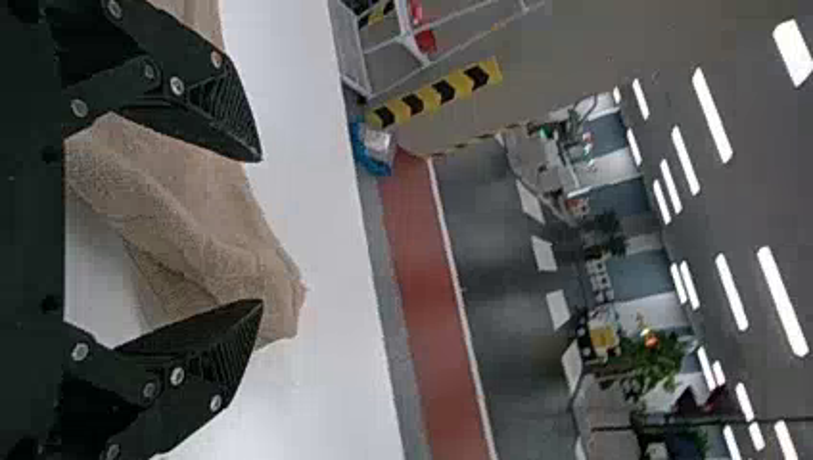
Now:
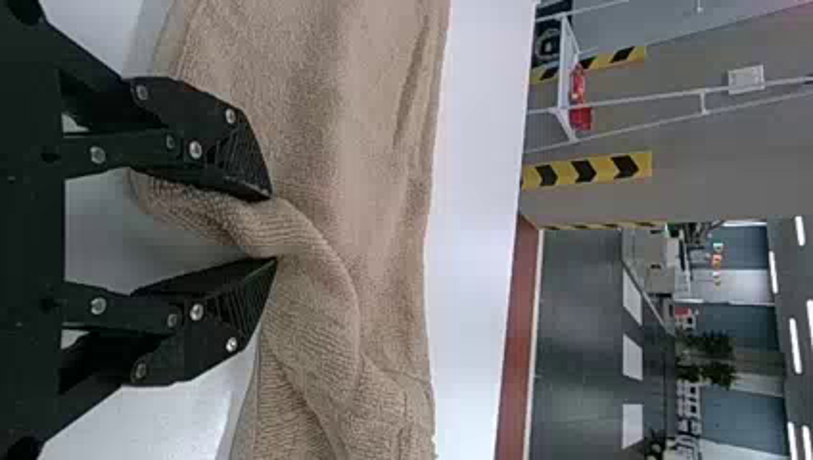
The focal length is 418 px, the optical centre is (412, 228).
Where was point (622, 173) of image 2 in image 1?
[477, 83]
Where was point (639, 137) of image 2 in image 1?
[480, 46]
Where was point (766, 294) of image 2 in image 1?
[633, 167]
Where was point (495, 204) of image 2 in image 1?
[317, 92]
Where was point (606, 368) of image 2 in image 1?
[524, 269]
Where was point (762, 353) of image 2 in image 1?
[640, 217]
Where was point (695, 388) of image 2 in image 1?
[601, 263]
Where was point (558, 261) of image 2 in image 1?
[454, 185]
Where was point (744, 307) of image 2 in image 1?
[621, 184]
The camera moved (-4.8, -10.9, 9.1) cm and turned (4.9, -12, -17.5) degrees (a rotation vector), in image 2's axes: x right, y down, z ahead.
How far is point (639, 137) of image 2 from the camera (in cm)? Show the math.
In image 1: (480, 46)
Lens distortion: small
Without the rotation = (480, 46) rotated by (-4.9, 12, 17.5) degrees = (619, 119)
Parallax in x = 619 − 639 = -20 px
Pixels from centre = 619 − 412 = 207 px
Depth = (focal length × move right − pixels from centre × move ahead) ÷ parallax = (418 × (-4.8) − 207 × 9.1) ÷ (-20) = (-2006.4 − 1883.7) ÷ (-20) = -3890.1 ÷ (-20) = 194.5 cm
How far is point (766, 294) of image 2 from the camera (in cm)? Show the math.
In image 1: (633, 167)
Lens distortion: small
Without the rotation = (633, 167) rotated by (-4.9, 12, 17.5) degrees = (763, 290)
Parallax in y = 290 − 294 = -4 px, too small to triangulate
Depth ≈ 1115.3 cm
